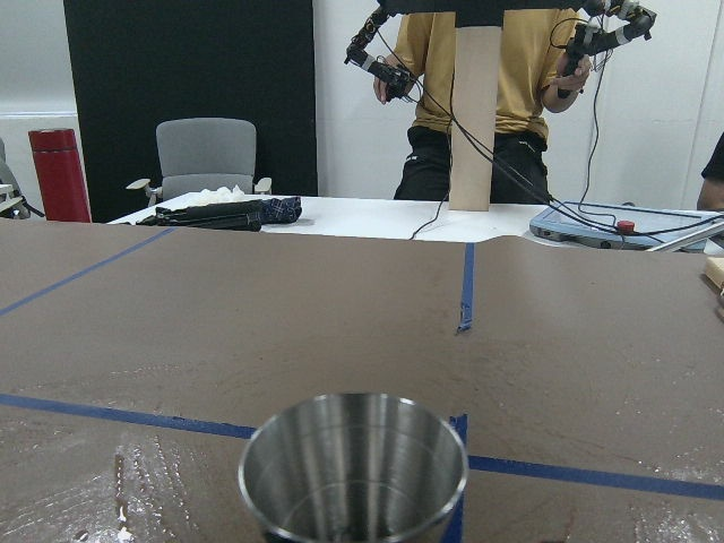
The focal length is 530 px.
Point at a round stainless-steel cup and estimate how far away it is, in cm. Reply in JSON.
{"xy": [343, 468], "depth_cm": 17.6}
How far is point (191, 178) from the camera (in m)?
2.364
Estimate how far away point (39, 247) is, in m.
0.654
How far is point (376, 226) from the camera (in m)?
1.113
